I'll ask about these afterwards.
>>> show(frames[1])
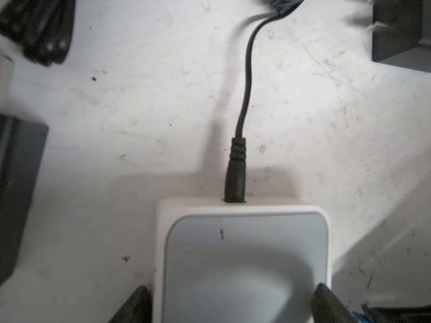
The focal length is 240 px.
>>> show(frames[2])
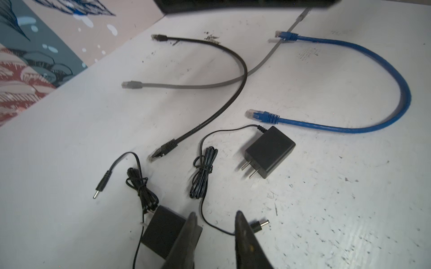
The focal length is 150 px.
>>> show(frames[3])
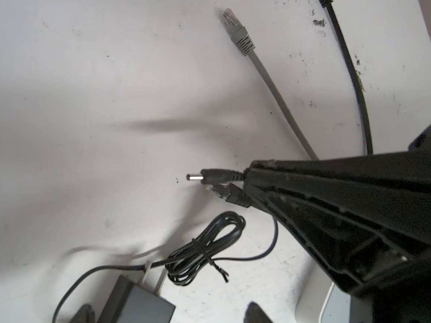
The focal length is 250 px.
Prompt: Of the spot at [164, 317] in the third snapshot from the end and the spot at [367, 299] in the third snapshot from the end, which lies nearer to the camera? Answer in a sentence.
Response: The spot at [164, 317] in the third snapshot from the end is in front.

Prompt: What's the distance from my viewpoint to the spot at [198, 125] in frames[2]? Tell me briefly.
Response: Approximately 0.239m.

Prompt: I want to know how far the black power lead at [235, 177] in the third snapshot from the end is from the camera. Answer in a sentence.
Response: The depth is 0.094m.

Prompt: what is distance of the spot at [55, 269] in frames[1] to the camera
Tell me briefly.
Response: About 0.090m.

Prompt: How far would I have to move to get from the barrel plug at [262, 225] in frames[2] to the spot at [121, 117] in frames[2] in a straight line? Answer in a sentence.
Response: It comes to 0.273m.

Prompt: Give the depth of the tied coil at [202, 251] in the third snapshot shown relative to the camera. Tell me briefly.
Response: Approximately 0.167m.

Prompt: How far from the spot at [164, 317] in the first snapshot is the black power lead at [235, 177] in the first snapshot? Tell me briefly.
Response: roughly 0.049m

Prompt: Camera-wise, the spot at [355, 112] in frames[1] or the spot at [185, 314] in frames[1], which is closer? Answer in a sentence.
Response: The nearer one is the spot at [185, 314] in frames[1].

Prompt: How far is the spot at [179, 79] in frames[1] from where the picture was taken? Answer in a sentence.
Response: I'd estimate 0.099m.

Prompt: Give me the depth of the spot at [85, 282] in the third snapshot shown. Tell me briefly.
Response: 0.141m.

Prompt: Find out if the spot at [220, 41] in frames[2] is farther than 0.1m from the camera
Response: yes

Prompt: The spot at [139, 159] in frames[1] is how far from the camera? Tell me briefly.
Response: Somewhere near 0.096m.

